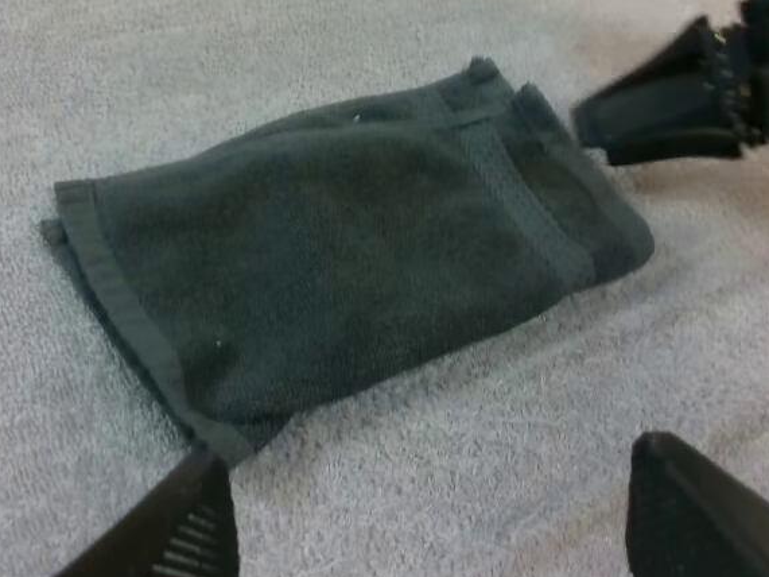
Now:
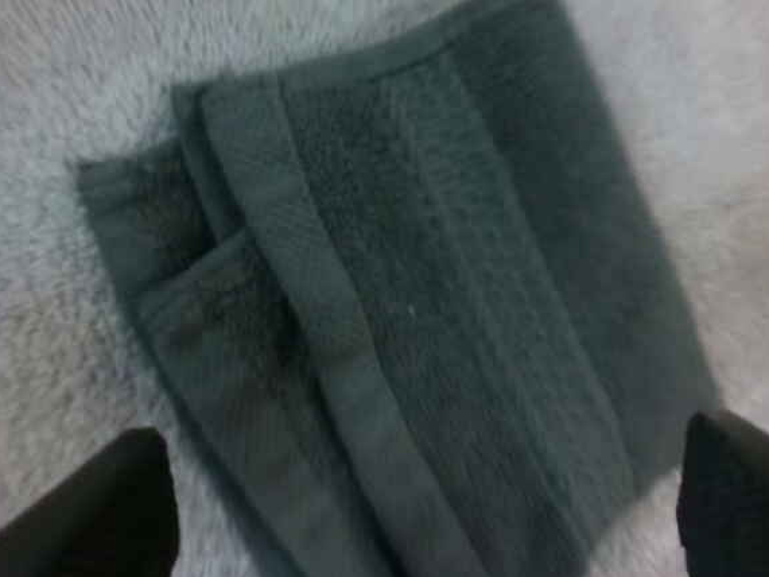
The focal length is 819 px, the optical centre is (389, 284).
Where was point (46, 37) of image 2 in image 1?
[225, 74]
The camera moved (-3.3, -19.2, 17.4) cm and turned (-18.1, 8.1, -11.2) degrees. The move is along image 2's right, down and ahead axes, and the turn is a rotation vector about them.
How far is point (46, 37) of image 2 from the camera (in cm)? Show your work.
Match in image 1: (225, 74)
Lens distortion: small
With the camera's turn undone = (225, 74) rotated by (18.1, -8.1, 11.2) degrees = (146, -301)
Parallax in y = -301 - 37 = -338 px
Pixels from centre = -301 - 284 = -585 px
Depth = (focal length * move down - pixels from centre * move ahead) / parallax = (819 * (-19.2) - (-585) * 17.4) / (-338) = (-15724.8 - (-10179)) / (-338) = -5545.8 / (-338) = 16.4 cm
